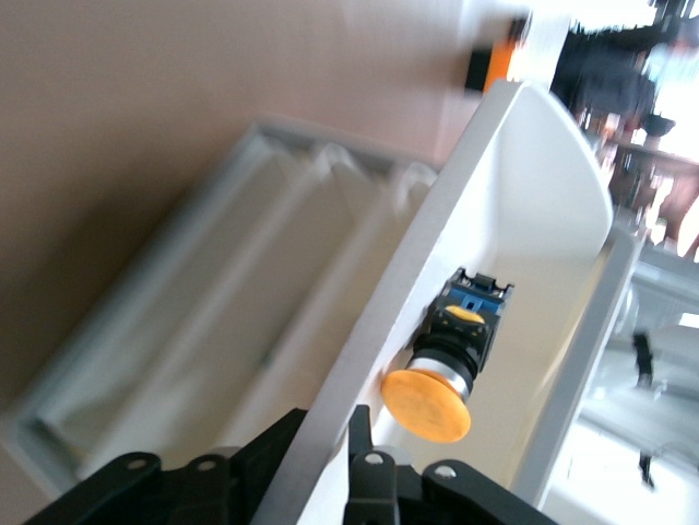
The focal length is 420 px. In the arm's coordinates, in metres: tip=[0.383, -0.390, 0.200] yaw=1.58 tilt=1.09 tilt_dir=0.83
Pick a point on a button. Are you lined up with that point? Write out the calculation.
Button: pixel (439, 378)
Going straight down, the gripper lands at: (55, 240)
Offset right in the image ≈ 0.039 m
Offset up in the image ≈ 0.009 m, ignoring height (the point only appears below the landing spot because of the viewpoint)
Image right, in the arm's axes = (cos(yaw), sin(yaw)) = (cos(1.58), sin(1.58)) = (-0.009, 1.000)
Image up, in the arm's axes = (-sin(yaw), cos(yaw)) = (-1.000, -0.009)
Move = offset right * image right + offset up * image up = 0.039 * (-0.009, 1.000) + 0.009 * (-1.000, -0.009) = (-0.009, 0.039) m
Target = tip + move = (0.383, -0.390) + (-0.009, 0.039) = (0.374, -0.351) m
Distance to move = sqrt((-0.009)^2 + 0.039^2) = 0.040 m
Lined up (within 0.02 m)? 0.040 >= 0.02, so no
